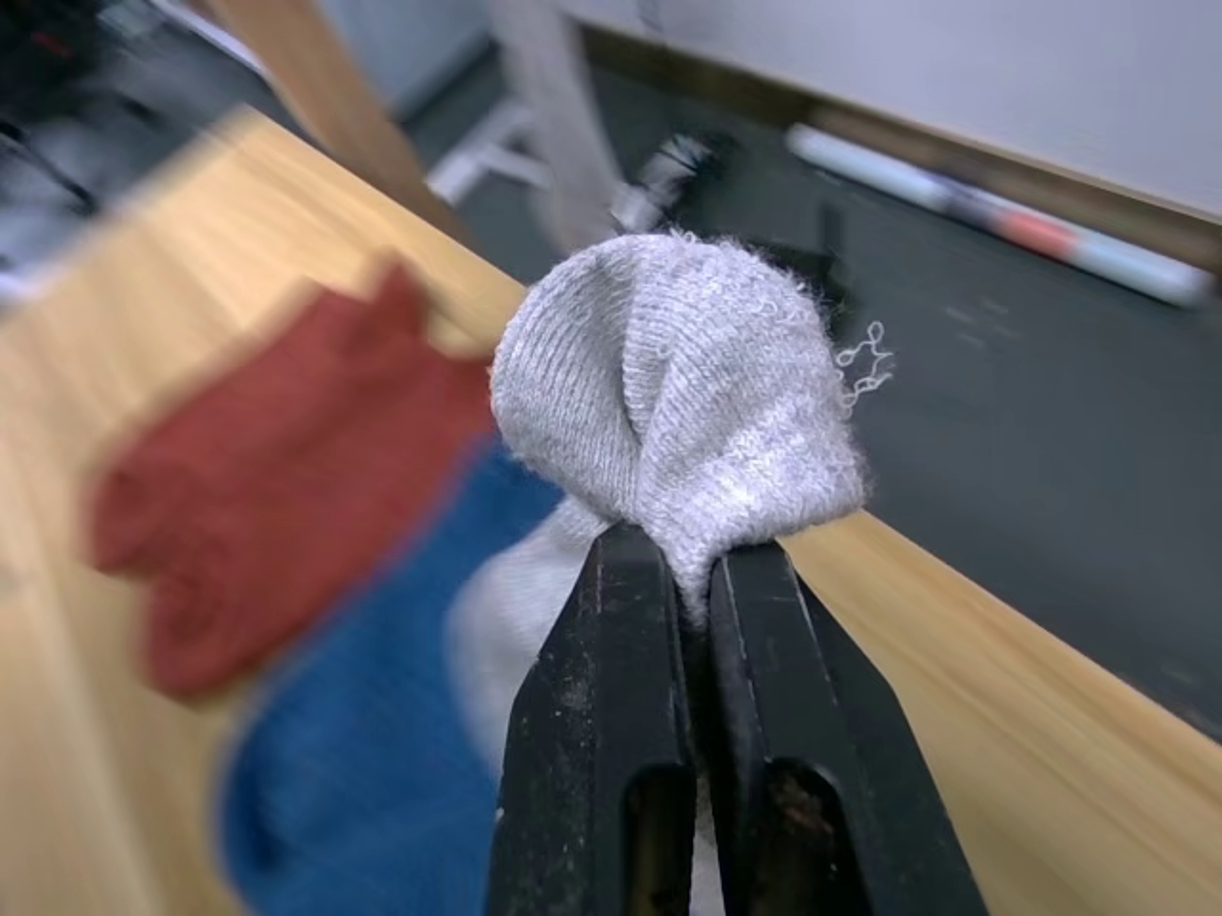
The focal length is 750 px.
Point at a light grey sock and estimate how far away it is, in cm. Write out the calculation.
Pixel: (669, 386)
Endpoints: (556, 269), (812, 524)
Apparent size = √((812 − 556)² + (524 − 269)²) = 361 px
Actual size ≈ 4.4 cm
Distance from the camera = focal length × actual size / apparent size = 750 × 4.4 / 361 = 9.1 cm
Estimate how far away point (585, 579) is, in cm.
7.9
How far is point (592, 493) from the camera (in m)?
0.094
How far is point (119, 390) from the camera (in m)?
0.384
